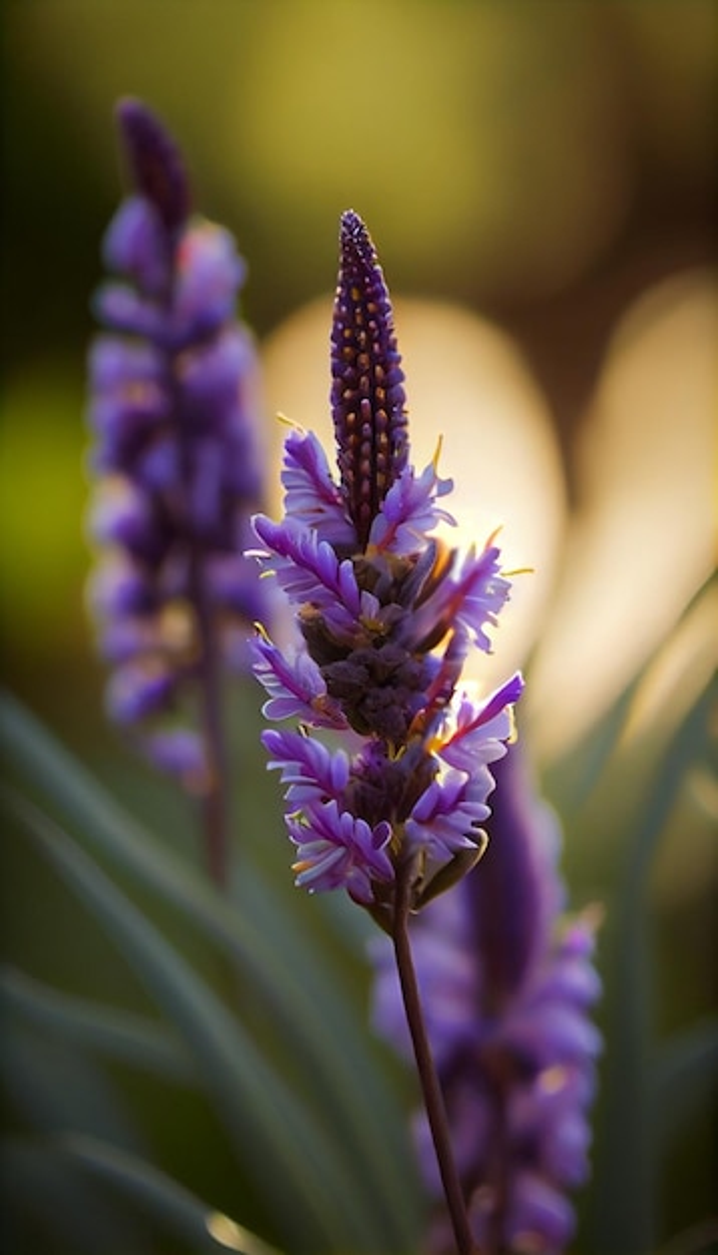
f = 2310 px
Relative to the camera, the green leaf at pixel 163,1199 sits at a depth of twenty-three centimetres.
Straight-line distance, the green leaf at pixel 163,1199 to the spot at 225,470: ten centimetres.
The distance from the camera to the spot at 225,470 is thirty centimetres.
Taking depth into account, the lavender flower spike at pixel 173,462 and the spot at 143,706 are four centimetres apart.
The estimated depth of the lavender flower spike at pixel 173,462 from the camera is thirty centimetres.
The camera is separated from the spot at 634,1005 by twenty-six centimetres.
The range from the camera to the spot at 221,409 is thirty centimetres.
